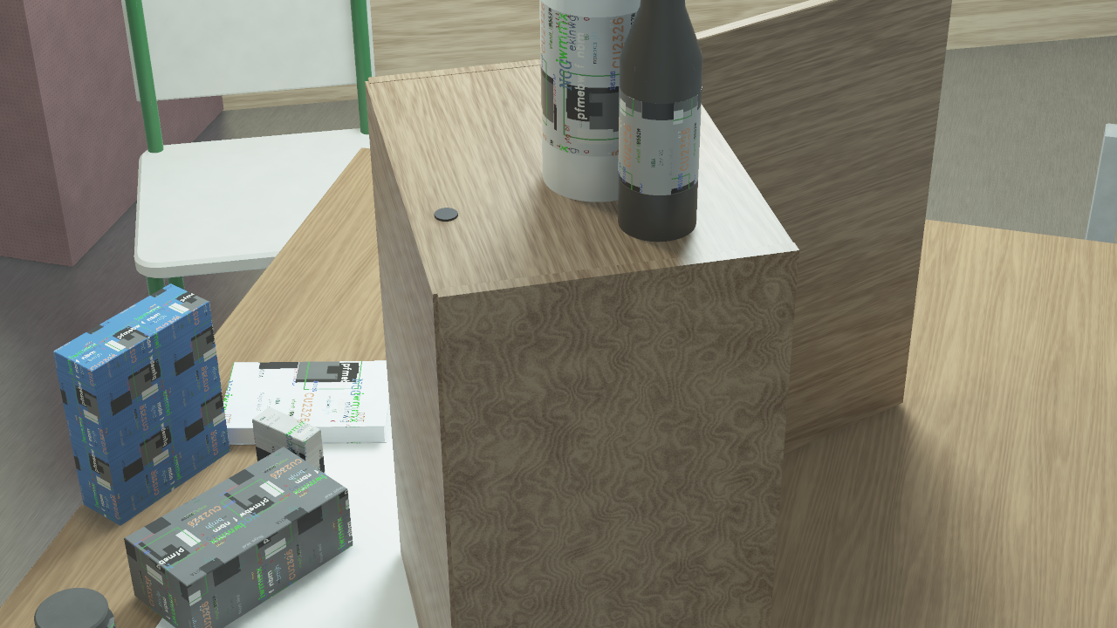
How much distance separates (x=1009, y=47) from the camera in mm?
4573

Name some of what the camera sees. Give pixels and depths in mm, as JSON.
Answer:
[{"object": "coin", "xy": [446, 215], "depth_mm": 1359}, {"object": "book", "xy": [311, 399], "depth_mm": 2047}]

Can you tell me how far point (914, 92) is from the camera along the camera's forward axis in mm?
1825

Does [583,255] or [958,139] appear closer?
[583,255]

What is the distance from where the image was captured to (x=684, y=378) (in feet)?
4.446

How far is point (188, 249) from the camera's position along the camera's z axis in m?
2.878

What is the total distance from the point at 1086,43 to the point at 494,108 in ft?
11.258

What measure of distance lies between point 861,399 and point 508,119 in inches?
27.69

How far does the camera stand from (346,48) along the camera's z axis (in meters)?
3.124

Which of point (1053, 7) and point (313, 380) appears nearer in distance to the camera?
point (313, 380)

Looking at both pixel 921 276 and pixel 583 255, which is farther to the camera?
pixel 921 276

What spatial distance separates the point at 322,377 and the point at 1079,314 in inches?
37.32

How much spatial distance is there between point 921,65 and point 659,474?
0.630 meters

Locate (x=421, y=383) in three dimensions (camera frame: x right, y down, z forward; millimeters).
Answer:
(-111, 56, 1429)

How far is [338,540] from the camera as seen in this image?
1.846 meters

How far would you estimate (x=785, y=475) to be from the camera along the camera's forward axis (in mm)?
1962

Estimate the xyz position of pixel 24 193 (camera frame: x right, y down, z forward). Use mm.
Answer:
(-1095, -248, 3633)

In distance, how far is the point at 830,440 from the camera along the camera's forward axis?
2.016 meters
